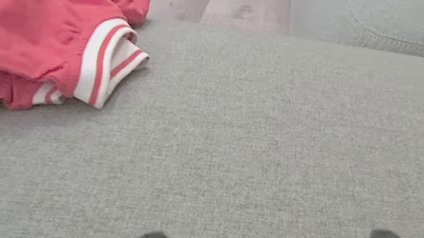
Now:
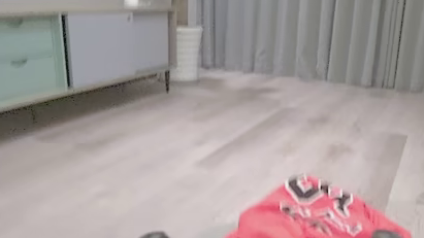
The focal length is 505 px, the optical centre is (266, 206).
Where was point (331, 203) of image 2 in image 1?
out of view
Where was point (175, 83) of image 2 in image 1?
out of view
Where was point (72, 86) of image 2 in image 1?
out of view
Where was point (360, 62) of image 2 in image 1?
out of view
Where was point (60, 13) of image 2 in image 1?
out of view
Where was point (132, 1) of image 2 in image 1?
out of view
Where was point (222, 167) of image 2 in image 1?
out of view
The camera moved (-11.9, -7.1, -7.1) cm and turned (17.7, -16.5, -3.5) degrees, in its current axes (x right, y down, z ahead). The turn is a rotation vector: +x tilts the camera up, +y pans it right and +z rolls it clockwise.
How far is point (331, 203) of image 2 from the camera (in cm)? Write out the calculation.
Same point in image 1: out of view, so can't triangulate
Depth: about 53.8 cm
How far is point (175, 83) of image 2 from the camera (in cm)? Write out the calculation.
Same point in image 1: out of view, so can't triangulate
Depth: about 346.7 cm
